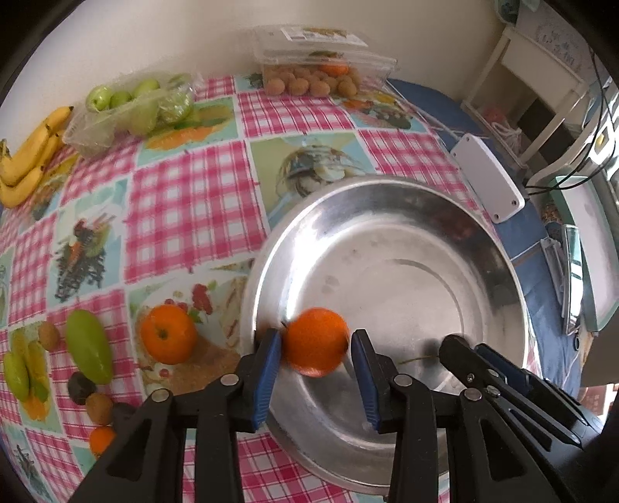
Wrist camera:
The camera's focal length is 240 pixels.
1. Compared to the orange at (314,343), which way vertically is the large steel bowl at (387,252) in the image, down or up?
Up.
2. Seen from the camera, does the orange at (314,343) have to move closer or farther to get over to the large steel bowl at (387,252)?
Farther.
3. Based on the photo, is the orange at (314,343) narrow enough to grip with fingers that open to 19mm?
Nope.
